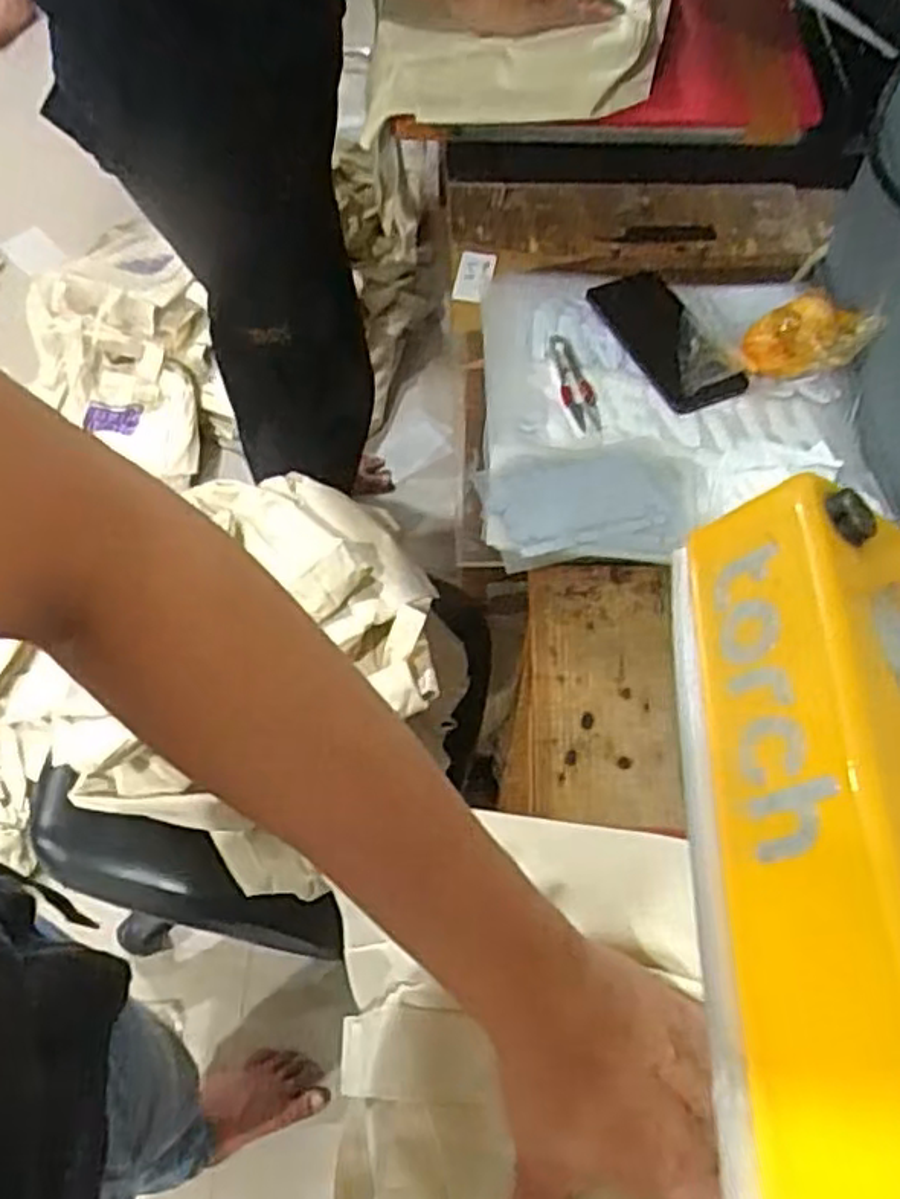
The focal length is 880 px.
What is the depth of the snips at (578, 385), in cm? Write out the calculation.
Edge pixels: (560, 335), (586, 434)
Actual span ≈ 8.8 cm
Span in the image = √((586 - 560)² + (434 - 335)²) = 102 px
Distance from the camera = focal length · actual span / span in the image = 880 · 8.8 / 102 = 75.9 cm
